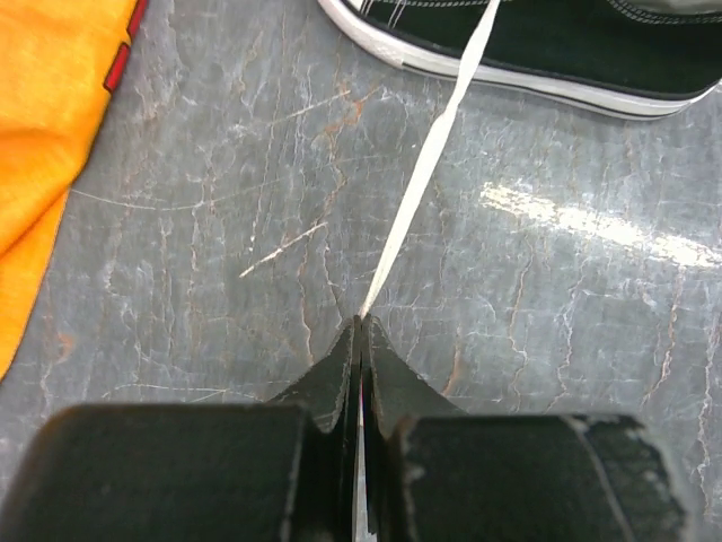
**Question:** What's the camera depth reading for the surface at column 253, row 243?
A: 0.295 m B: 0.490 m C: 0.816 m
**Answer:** A

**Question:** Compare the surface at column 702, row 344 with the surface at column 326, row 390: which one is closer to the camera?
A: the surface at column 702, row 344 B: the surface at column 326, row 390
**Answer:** B

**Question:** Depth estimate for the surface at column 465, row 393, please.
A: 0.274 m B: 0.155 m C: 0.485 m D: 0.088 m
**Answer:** A

